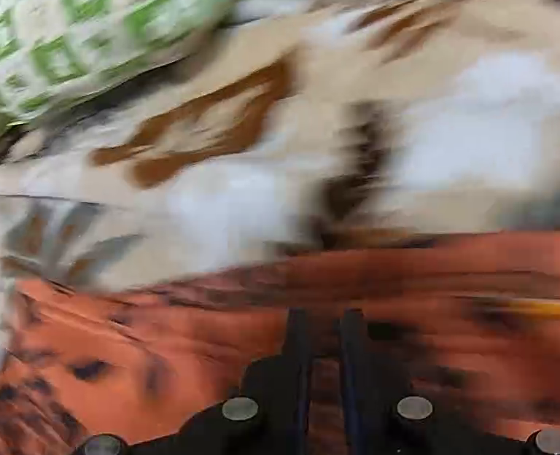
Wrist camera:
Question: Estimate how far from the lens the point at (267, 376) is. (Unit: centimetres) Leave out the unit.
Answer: 9.2

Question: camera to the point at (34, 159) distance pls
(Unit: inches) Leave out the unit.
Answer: 14.0

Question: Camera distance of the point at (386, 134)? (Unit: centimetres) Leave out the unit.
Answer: 21.4

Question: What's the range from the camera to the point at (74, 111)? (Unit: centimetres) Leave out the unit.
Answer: 37.2

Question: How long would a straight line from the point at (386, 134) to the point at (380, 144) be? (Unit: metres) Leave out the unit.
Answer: 0.007

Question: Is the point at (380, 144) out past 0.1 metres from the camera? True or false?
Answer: True

